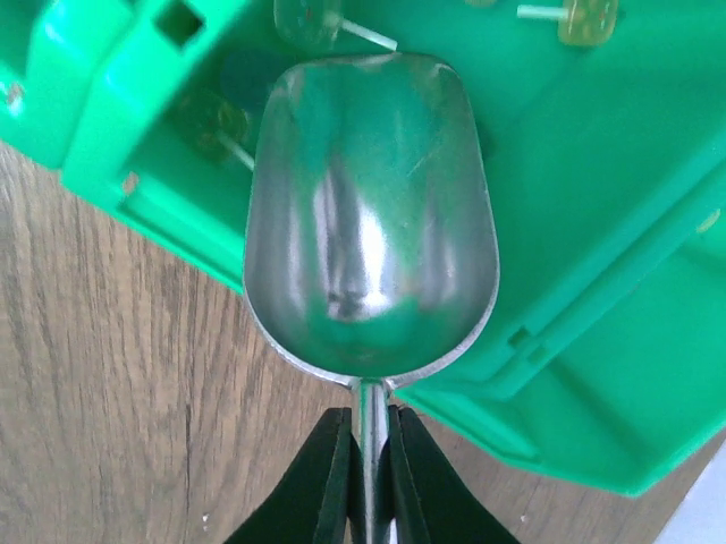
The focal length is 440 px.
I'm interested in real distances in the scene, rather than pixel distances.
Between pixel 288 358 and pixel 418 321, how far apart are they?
0.03m

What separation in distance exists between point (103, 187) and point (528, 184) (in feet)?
0.42

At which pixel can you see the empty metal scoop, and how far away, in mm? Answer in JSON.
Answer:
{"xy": [370, 204], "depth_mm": 95}

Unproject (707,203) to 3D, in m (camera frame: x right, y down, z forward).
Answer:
(0.091, -0.018, 0.115)

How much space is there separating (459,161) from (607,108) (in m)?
0.07

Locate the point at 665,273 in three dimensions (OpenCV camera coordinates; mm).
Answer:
(147, 1, 211)

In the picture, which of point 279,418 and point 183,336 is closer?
point 183,336

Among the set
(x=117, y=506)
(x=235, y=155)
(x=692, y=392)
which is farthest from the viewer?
(x=117, y=506)

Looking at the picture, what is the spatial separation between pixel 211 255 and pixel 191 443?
0.434ft

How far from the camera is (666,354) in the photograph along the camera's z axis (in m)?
0.19

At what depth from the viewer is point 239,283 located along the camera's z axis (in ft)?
0.44

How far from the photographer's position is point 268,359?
0.21 m

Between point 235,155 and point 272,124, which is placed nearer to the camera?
point 272,124

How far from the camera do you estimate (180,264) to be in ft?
0.58

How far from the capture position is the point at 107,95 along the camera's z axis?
7.8 centimetres

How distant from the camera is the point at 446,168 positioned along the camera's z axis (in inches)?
3.98

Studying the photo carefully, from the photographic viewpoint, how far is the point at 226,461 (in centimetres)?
22.9

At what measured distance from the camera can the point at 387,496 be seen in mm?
78
